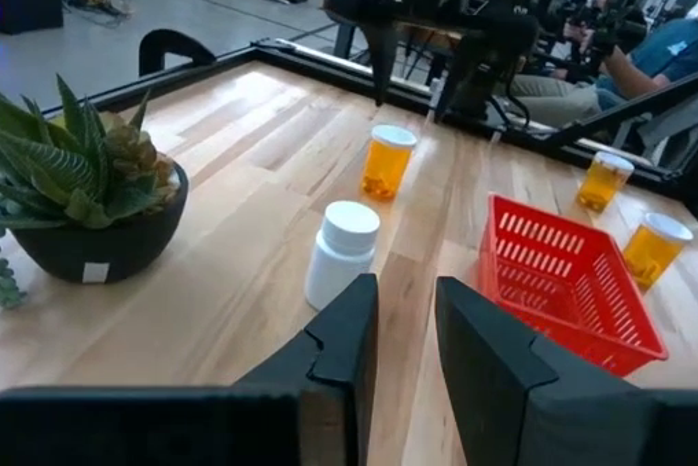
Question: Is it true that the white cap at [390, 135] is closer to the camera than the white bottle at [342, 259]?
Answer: no

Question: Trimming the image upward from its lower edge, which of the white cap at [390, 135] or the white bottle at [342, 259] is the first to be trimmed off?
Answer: the white bottle

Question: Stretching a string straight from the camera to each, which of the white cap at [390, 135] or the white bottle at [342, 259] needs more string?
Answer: the white cap

